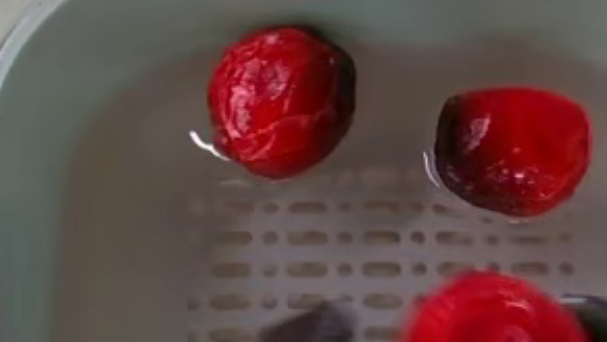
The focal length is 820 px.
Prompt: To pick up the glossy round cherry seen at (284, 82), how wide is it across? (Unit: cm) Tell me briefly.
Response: The real width of the glossy round cherry seen at (284, 82) is roughly 2.7 cm.

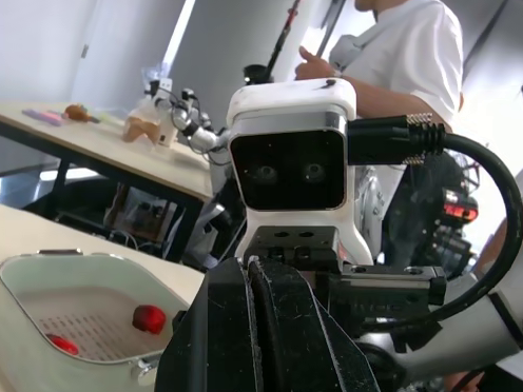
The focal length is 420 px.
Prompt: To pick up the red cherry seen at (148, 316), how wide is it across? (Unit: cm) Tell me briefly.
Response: The real width of the red cherry seen at (148, 316) is roughly 3.1 cm.

